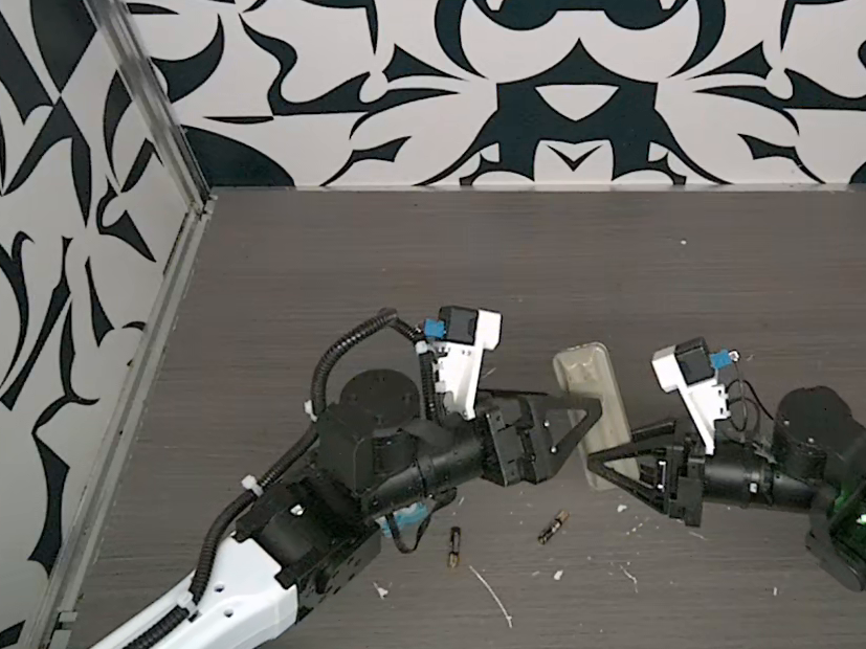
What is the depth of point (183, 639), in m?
0.483
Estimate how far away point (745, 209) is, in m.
1.226
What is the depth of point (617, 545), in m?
0.889
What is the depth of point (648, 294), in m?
1.112
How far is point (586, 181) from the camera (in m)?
1.266
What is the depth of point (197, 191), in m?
1.242
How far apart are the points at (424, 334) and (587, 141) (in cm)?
61.7
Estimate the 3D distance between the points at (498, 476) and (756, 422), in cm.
21.7
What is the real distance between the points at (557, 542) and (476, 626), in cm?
12.2
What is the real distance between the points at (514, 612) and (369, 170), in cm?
70.0
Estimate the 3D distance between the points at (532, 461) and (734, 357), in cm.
19.3
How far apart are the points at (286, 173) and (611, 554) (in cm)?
76.6
